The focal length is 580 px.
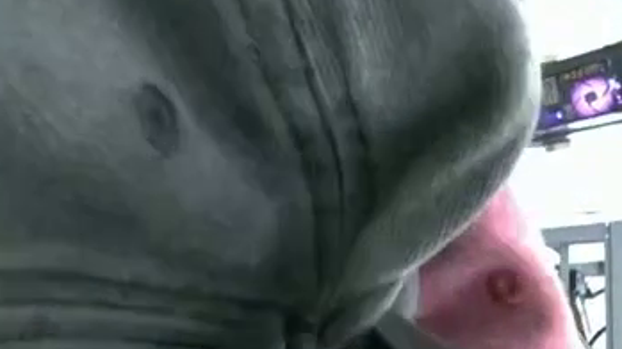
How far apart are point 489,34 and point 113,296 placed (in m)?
0.077

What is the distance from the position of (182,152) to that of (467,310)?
0.068 metres

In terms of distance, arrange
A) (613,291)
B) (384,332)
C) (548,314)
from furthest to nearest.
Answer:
(613,291) > (548,314) > (384,332)

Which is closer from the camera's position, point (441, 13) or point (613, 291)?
point (441, 13)

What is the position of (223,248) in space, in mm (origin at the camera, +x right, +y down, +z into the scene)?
(-16, 13, 101)

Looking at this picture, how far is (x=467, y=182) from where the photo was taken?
9.9 centimetres

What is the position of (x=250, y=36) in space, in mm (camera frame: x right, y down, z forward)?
(-10, -23, 98)

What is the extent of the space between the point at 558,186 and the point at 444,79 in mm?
3211

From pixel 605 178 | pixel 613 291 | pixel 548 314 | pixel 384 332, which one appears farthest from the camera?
pixel 605 178

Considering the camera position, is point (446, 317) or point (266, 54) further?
point (446, 317)

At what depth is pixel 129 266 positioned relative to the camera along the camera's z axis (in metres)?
0.098

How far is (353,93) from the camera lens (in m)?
0.099

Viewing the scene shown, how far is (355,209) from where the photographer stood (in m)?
0.103

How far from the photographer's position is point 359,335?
3.97 inches

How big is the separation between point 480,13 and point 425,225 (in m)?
0.035

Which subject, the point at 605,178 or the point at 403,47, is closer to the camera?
the point at 403,47

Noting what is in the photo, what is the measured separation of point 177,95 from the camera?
3.96 inches

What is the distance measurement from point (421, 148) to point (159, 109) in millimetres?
46

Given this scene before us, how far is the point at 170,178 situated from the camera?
0.323ft

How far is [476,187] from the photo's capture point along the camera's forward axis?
100 mm

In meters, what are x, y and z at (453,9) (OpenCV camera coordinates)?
(0.023, -0.026, 0.098)

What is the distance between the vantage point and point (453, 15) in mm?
98

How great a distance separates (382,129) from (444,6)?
0.86 inches
